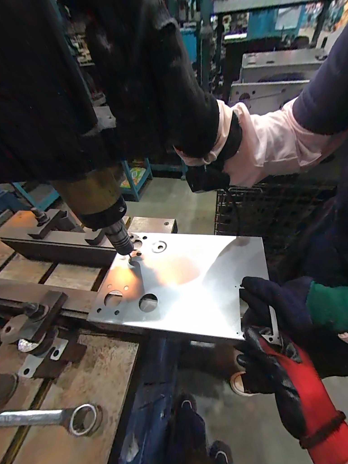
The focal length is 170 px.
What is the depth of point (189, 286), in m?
0.314
